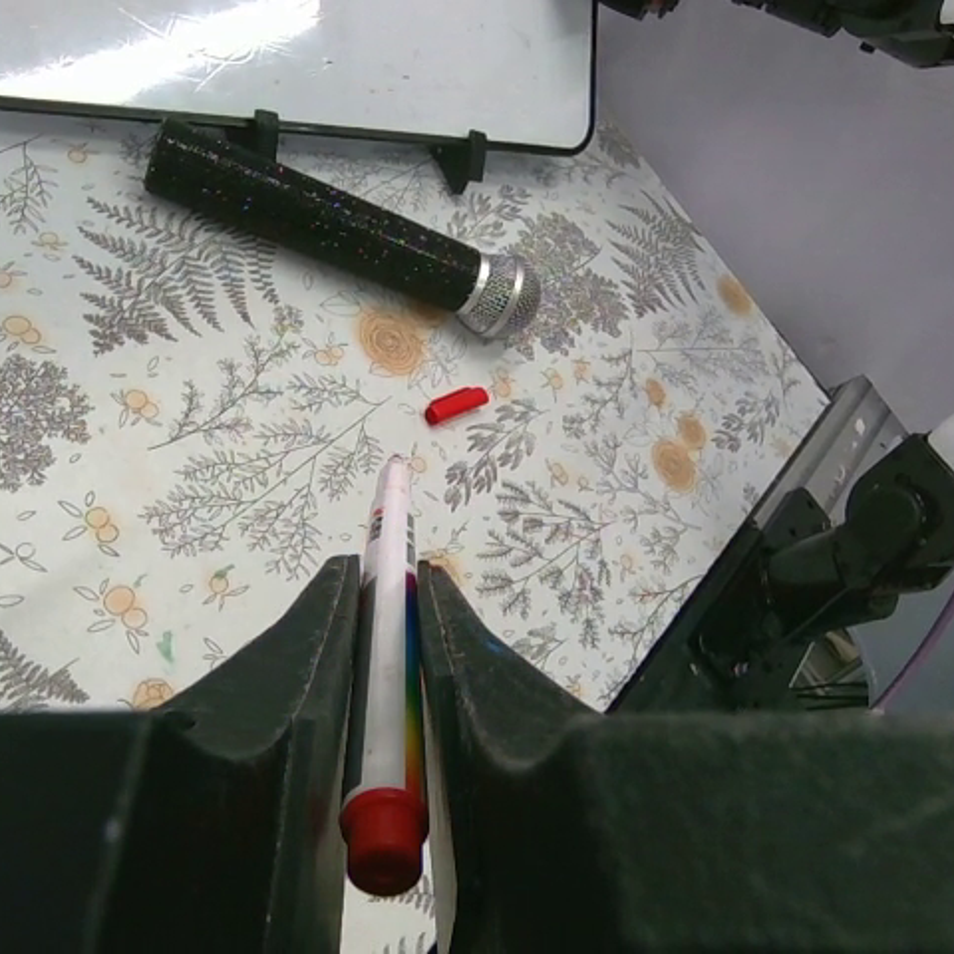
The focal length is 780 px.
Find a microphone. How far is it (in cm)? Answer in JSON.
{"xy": [245, 189], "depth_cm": 39.7}
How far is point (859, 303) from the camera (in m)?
0.675
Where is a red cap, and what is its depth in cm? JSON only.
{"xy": [382, 819], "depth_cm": 8.7}
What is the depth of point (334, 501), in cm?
38.9
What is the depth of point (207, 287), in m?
0.400
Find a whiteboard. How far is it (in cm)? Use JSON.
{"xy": [368, 68], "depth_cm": 45.6}
